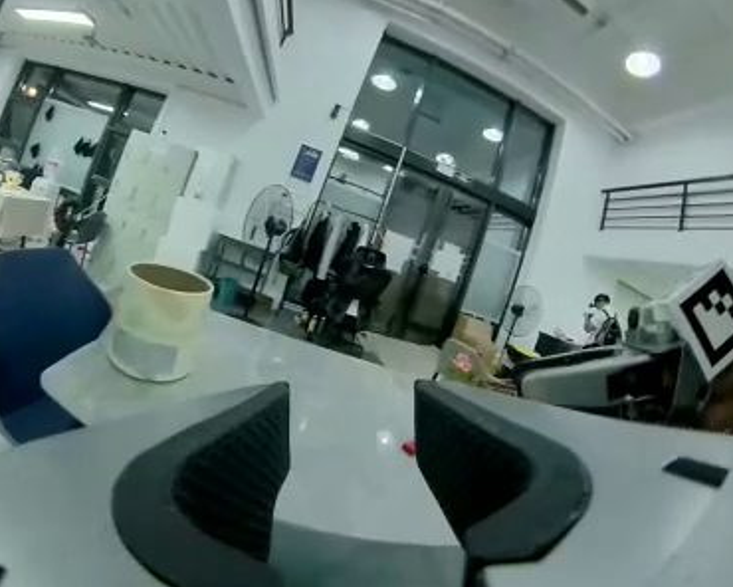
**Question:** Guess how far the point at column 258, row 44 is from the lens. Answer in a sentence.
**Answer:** From the viewpoint of this photo, the point at column 258, row 44 is 2.07 metres away.

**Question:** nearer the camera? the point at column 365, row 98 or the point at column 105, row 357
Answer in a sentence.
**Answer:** Comparing the point at column 365, row 98 with the point at column 105, row 357, the nearer to the camera is the point at column 105, row 357.

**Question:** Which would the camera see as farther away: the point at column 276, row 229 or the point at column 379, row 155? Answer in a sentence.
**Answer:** Of the two, the point at column 276, row 229 and the point at column 379, row 155, the farther is the point at column 379, row 155.

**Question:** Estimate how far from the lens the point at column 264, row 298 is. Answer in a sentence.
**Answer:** The distance from the camera to the point at column 264, row 298 comes out to 3.76 metres.

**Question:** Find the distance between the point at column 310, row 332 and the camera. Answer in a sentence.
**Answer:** The camera sees the point at column 310, row 332 at a depth of 3.43 metres.

